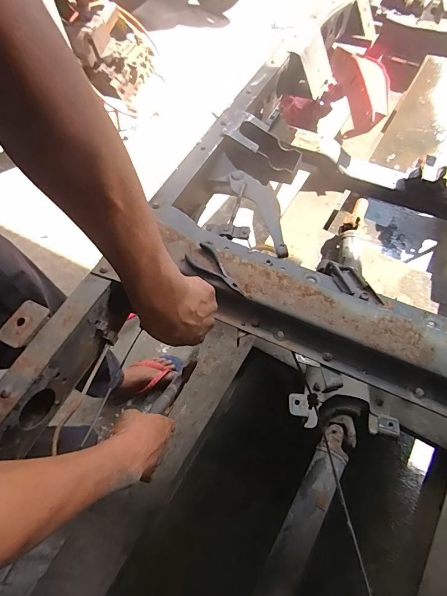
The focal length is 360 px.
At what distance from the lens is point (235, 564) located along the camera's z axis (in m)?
1.008

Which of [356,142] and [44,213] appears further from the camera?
[44,213]

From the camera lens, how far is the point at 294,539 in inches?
25.58

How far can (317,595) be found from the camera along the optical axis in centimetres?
97.6

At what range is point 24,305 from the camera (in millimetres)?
553

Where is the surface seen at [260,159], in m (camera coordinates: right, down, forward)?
(0.080, -0.298, 0.781)

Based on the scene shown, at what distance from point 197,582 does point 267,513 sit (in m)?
0.269

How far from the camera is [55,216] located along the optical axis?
67.43 inches

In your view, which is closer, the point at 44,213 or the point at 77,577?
the point at 77,577

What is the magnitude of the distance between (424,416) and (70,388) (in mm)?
773

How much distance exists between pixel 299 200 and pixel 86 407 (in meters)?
0.940

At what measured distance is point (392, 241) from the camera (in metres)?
1.487

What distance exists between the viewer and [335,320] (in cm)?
50.5

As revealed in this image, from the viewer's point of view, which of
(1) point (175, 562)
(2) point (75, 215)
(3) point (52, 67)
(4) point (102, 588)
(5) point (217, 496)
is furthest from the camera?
(5) point (217, 496)

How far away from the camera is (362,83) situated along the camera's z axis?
3.627 ft

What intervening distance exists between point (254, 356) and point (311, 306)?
574mm

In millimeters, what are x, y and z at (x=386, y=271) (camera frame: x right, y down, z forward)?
(476, -75, 1036)

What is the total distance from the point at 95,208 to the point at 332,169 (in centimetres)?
101.0

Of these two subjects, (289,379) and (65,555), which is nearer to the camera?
(65,555)

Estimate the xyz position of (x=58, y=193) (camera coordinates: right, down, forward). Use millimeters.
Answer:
(-133, -84, 293)

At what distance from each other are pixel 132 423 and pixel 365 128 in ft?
3.523

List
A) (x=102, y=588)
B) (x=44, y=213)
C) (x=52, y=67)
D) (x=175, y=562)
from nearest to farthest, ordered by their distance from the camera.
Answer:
(x=52, y=67) → (x=102, y=588) → (x=175, y=562) → (x=44, y=213)

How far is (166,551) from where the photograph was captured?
40.36 inches
